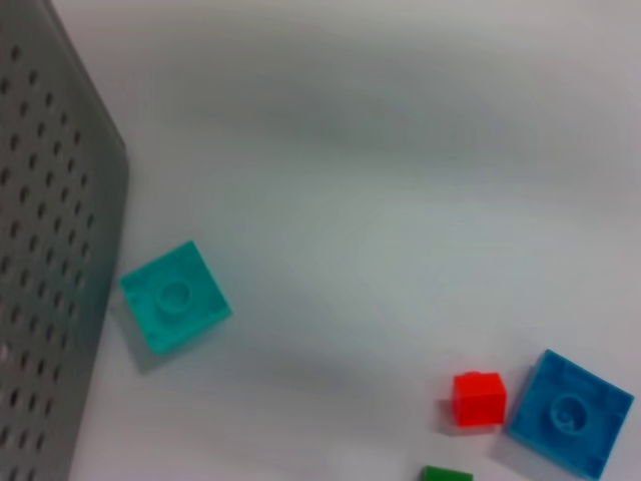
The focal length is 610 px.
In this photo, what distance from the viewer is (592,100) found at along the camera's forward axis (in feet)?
0.853

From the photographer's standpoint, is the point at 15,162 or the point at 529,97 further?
the point at 529,97

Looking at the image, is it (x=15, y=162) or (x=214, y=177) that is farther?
(x=214, y=177)

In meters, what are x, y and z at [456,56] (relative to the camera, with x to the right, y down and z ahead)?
(0.063, -0.083, 0.272)

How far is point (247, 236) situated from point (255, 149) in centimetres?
4.0

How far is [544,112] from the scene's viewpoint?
0.849 ft

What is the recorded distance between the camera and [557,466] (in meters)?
0.207

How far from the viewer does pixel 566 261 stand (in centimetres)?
23.4

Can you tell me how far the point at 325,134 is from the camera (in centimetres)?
26.0

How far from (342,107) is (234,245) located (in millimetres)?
77

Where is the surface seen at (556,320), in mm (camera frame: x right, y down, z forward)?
(89, 28, 226)

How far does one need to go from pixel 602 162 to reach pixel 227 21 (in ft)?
0.573

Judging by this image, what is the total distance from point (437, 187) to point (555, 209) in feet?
0.152

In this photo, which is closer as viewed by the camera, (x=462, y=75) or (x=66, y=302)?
(x=66, y=302)

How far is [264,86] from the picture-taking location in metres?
0.270

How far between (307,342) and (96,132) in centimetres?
10.4

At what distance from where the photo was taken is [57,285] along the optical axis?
0.186 metres

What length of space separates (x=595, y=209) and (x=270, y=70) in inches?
5.82

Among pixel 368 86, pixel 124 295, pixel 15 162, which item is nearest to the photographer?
pixel 15 162

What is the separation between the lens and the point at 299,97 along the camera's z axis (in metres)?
0.267

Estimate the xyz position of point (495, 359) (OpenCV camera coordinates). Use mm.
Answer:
(65, 41, 221)

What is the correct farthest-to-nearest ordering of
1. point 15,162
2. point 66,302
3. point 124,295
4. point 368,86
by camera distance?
point 368,86, point 124,295, point 66,302, point 15,162

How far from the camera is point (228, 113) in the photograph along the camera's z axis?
265 mm
